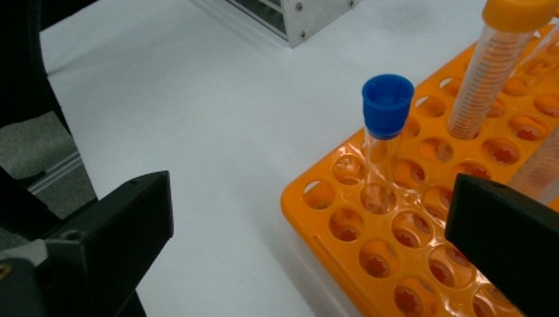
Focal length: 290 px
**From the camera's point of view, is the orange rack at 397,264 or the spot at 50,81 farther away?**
The spot at 50,81 sits farther back.

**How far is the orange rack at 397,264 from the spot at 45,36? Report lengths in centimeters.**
Just about 56.0 centimeters.

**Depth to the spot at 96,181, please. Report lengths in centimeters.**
Maybe 26.5 centimeters.

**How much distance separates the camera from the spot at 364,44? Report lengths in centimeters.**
Around 28.7 centimeters.

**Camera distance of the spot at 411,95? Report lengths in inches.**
3.6 inches, roughly.

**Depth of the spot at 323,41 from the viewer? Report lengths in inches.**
Approximately 11.9 inches.

